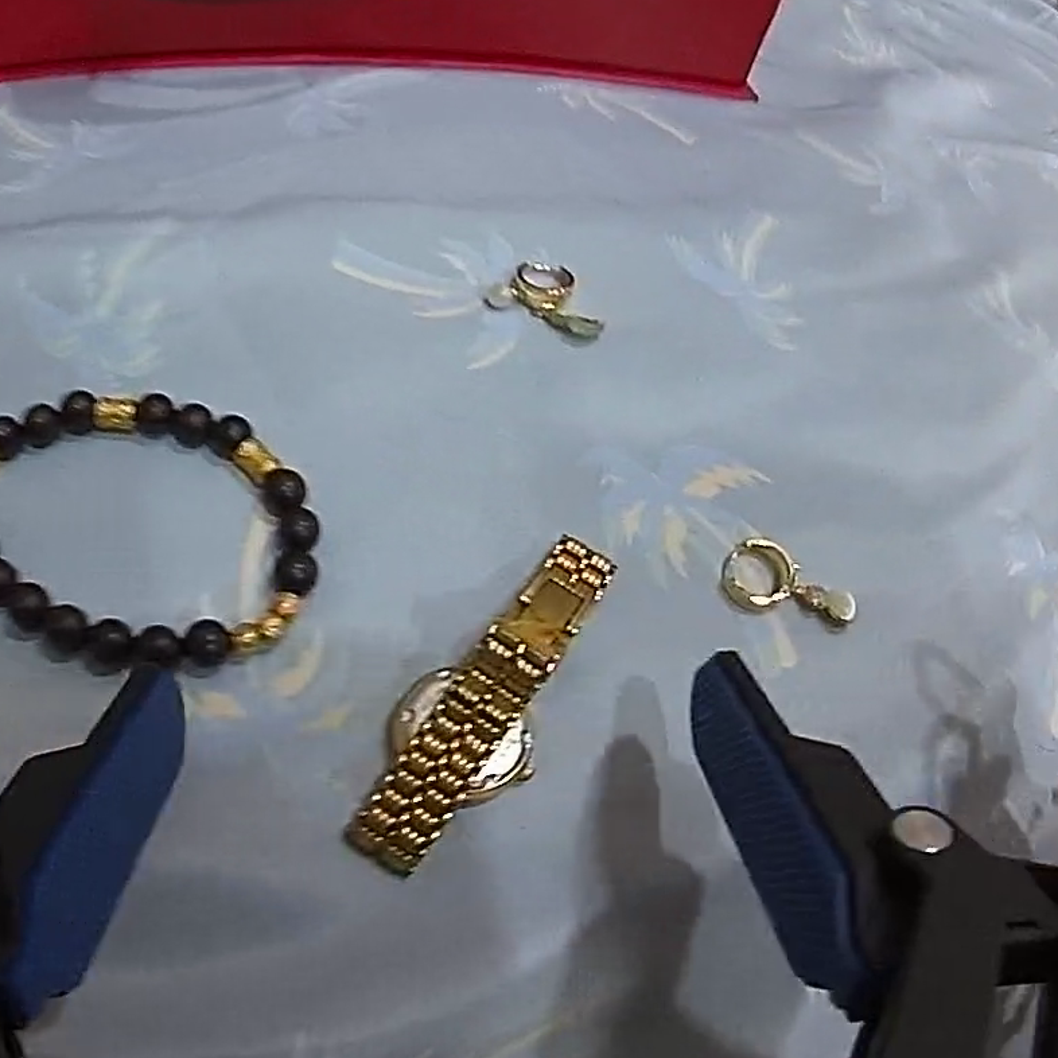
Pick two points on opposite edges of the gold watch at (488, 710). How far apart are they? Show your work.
Physical size: about 1.9 cm
Endpoints: (445, 668), (530, 751)
Size in the image = sqrt((530 - 445)^2 + (751 - 668)^2) = 119 px
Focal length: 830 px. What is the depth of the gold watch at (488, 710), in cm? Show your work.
Depth = focal length * physical size / size in the image = 830 * 1.9 / 119 = 13.3 cm
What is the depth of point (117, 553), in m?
0.138
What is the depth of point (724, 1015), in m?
0.102
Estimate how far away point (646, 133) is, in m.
0.244
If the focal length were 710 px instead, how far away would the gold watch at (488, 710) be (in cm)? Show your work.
Depth = focal length * physical size / size in the image = 710 * 1.9 / 119 = 11.3 cm
